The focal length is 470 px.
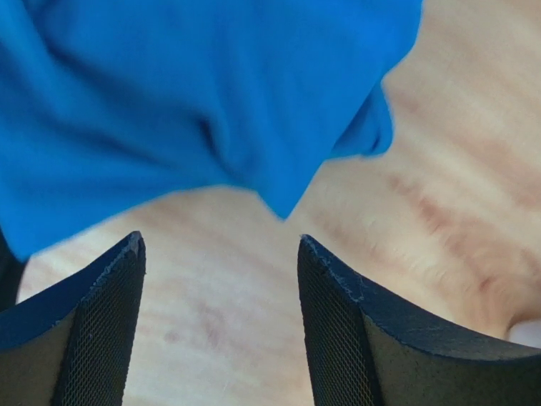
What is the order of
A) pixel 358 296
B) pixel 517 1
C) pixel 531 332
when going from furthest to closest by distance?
pixel 531 332
pixel 517 1
pixel 358 296

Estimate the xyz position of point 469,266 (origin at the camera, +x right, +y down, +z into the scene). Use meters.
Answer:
(0.111, 0.035, 0.274)

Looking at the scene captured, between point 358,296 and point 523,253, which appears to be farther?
point 523,253

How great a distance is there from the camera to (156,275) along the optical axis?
8.72 inches

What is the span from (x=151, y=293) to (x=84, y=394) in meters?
0.140

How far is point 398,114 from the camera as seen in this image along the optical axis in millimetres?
244

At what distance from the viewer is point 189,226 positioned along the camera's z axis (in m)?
0.222

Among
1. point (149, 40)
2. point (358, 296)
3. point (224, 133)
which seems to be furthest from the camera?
point (224, 133)

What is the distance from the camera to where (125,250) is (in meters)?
0.124

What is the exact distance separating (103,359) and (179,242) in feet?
0.416

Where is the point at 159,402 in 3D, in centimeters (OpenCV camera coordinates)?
(-5.7, 10.2, 23.4)

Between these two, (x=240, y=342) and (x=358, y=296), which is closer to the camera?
(x=358, y=296)

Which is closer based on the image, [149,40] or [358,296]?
[358,296]

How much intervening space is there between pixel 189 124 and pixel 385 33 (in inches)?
3.23

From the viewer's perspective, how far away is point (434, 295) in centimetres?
27.1

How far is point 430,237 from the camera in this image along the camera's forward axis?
0.865ft

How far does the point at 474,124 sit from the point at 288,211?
12.5 centimetres

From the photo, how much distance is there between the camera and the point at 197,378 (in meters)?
0.238

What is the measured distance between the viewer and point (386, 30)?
7.03 inches

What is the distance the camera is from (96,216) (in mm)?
168

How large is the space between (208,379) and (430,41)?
20.7cm

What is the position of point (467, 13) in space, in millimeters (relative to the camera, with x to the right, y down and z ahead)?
(101, -97, 245)

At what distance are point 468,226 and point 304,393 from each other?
0.129m
